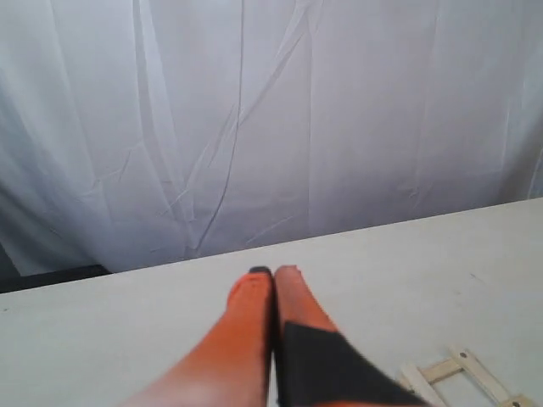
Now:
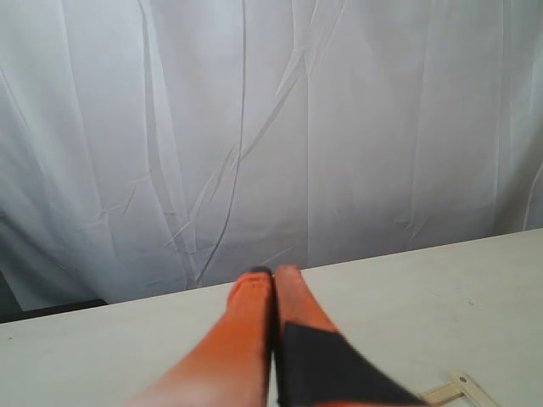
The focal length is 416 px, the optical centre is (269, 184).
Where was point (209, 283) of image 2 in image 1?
[207, 251]
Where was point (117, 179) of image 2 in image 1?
[110, 145]
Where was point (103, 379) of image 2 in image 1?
[99, 352]
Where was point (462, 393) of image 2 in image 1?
[462, 369]
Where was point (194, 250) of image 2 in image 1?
[192, 218]
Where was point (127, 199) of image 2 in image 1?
[121, 166]
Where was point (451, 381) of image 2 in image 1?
[451, 356]
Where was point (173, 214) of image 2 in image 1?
[170, 182]
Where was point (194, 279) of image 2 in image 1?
[193, 247]
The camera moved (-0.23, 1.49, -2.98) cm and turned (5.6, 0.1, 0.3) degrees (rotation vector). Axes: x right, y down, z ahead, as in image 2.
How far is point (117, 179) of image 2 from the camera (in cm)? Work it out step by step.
Match in image 1: (110, 145)
Lens distortion: small
Without the rotation = (110, 145) rotated by (-5.6, -0.1, -0.3) degrees = (110, 187)
Parallax in y = 187 - 179 = 8 px, too small to triangulate
Estimated depth ≈ 77.4 cm
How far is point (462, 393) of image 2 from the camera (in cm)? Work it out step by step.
Match in image 1: (462, 369)
Lens distortion: small
Without the rotation = (462, 369) rotated by (-5.6, -0.1, -0.3) degrees = (472, 419)
Parallax in y = 419 - 393 = 26 px
Pixels from centre = 419 - 184 = 235 px
Depth = (focal length × move down - pixels from centre × move ahead) / parallax = (416 × 1.49 - 235 × (-2.98)) / 26 = (619.84 - (-700.3)) / 26 = 1320.14 / 26 = 50.8 cm
